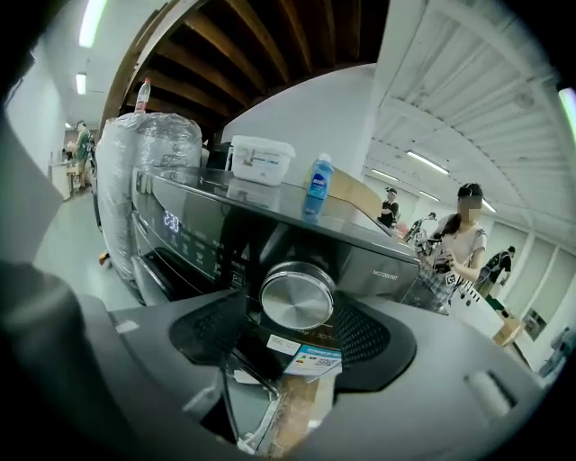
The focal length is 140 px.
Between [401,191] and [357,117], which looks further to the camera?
[401,191]

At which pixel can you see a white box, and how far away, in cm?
[262, 159], 30.5 cm

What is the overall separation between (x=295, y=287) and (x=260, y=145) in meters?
0.316

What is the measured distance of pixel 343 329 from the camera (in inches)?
2.73

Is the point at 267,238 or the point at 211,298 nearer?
the point at 211,298

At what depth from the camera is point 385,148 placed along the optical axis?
10.920 feet

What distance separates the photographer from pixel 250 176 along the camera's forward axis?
32.5 cm

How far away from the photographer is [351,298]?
2.76 inches

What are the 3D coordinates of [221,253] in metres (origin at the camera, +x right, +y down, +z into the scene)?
(-0.068, 0.028, 0.127)

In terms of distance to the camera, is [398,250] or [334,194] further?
[334,194]

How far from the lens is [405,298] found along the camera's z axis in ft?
0.314

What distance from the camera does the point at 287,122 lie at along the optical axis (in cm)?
136.0

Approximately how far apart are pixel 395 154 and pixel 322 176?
4875mm

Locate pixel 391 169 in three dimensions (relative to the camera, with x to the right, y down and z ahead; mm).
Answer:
(3378, -1851, 3620)

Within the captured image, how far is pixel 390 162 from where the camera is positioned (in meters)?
3.650

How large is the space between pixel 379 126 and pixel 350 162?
8.322 ft

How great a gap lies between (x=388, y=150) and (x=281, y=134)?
3935 millimetres

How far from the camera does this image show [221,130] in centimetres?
160.1
